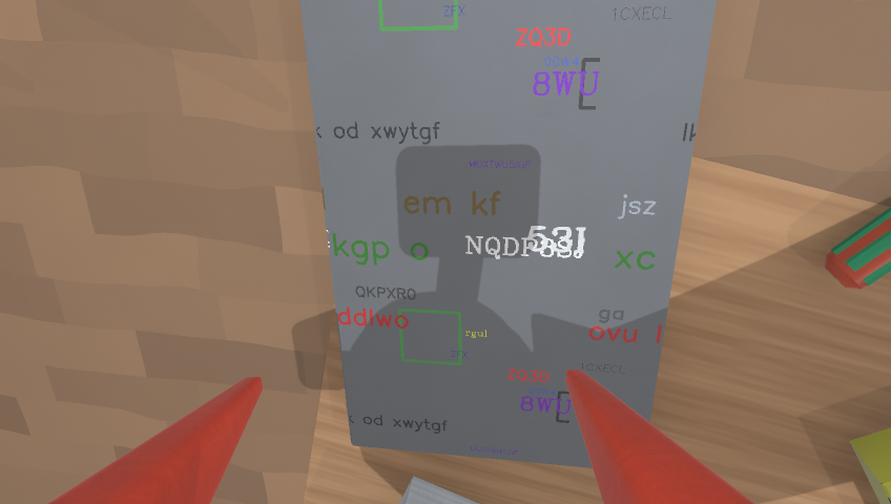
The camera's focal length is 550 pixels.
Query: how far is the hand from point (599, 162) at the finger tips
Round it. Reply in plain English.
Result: Distance from the claw tips to point (599, 162) is estimated at 10 cm.
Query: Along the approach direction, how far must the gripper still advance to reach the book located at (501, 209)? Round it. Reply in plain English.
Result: Counting only the direction the gripper points, the book located at (501, 209) is ahead of the jaw tips by 7 cm.
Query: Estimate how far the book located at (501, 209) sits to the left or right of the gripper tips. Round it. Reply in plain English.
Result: Seen from the wrist camera, the book located at (501, 209) is offset from the fingertips by 3 cm to the right.
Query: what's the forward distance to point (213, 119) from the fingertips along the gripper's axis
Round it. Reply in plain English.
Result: Point (213, 119) lies ahead of the gripper tips, along the gripper axis, by 10 cm.
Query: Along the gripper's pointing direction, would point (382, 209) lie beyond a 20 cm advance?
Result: no
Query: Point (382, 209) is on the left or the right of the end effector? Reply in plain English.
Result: To reach point (382, 209), the hand has to go left.
